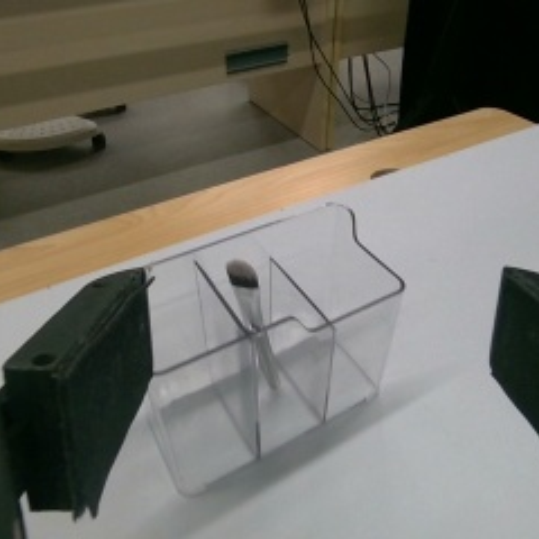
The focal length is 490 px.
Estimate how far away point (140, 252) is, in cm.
42.0
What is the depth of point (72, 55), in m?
1.22
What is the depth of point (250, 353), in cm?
19.7
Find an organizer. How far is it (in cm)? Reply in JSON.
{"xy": [290, 346], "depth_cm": 20.9}
